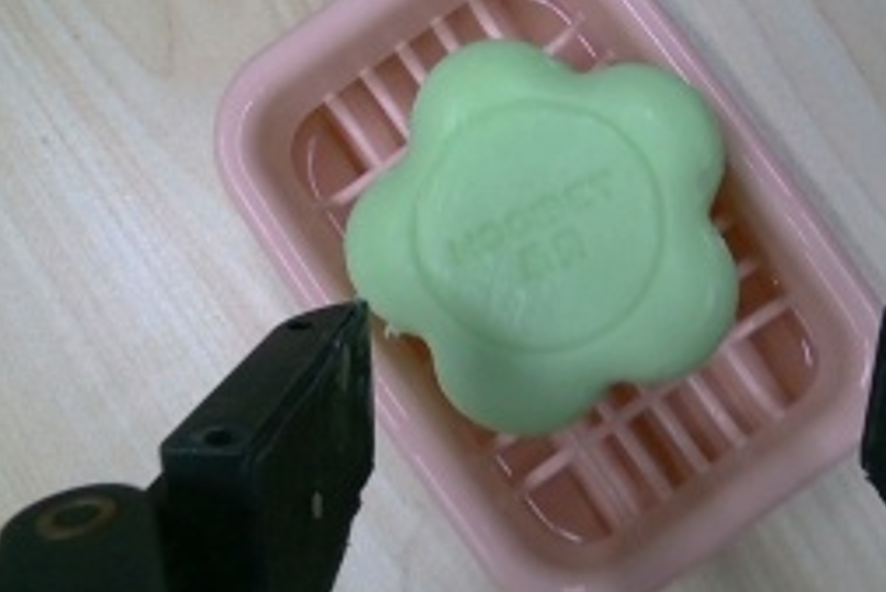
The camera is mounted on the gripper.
the green flower-shaped soap at (544, 232) span across (m)	0.058
the pink slatted soap dish at (330, 47) distance from viewpoint (m)	0.142
